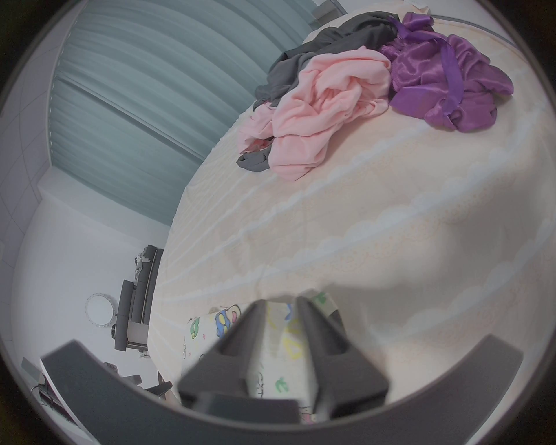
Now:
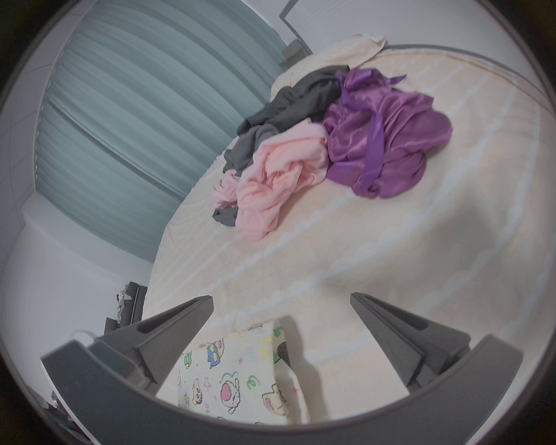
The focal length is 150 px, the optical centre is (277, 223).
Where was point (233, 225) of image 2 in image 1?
[262, 168]
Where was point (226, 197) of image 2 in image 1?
[257, 132]
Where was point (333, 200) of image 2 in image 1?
[401, 131]
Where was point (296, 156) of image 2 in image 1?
[356, 73]
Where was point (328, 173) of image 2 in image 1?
[392, 102]
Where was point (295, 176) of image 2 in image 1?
[355, 97]
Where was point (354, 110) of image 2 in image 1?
[418, 42]
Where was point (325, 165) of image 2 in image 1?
[386, 96]
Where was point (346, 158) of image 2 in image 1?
[418, 82]
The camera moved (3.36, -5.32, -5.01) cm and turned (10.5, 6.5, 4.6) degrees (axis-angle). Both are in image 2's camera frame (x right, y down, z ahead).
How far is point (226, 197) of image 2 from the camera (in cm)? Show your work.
Same point in image 1: (257, 132)
Lens distortion: too large to triangulate
Depth ≈ 30.1 cm
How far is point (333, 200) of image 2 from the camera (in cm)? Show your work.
Same point in image 1: (401, 131)
Lens distortion: too large to triangulate
Depth ≈ 19.6 cm
